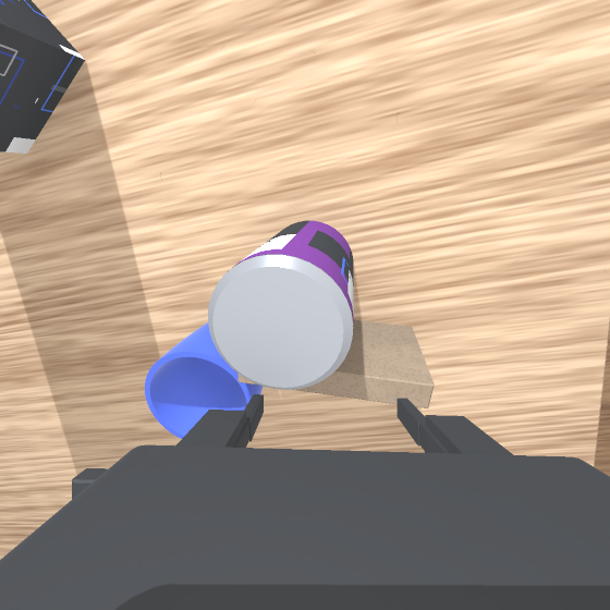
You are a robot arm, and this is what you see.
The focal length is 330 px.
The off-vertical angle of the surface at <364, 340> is 0 degrees.
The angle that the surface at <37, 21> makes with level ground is 90 degrees.
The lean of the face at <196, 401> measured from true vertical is 4 degrees.
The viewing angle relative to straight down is 23 degrees.
